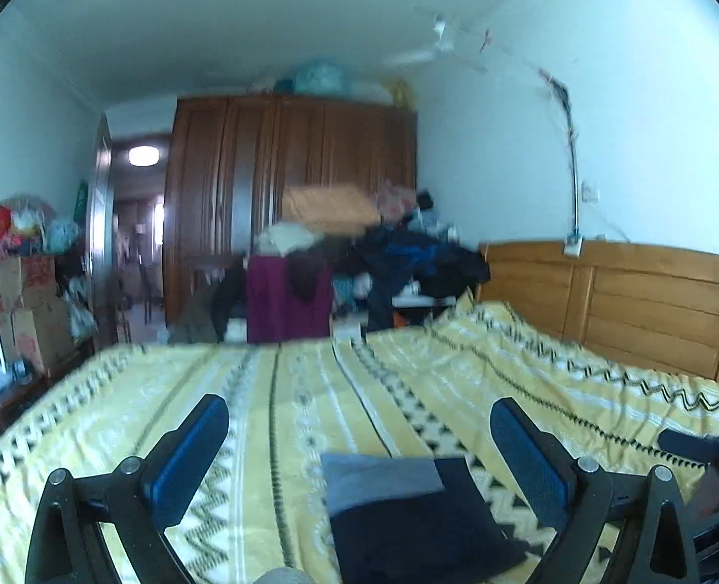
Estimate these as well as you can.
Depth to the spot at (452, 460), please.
The spot at (452, 460) sits about 1.8 feet away.

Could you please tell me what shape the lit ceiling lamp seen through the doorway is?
Round, like a flattened disc

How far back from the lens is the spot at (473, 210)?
I'd say 5.7 feet.

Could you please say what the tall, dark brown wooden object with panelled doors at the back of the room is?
It is a large wooden wardrobe.

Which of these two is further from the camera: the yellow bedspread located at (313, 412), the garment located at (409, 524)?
The yellow bedspread is the farther one.

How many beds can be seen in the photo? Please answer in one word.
One

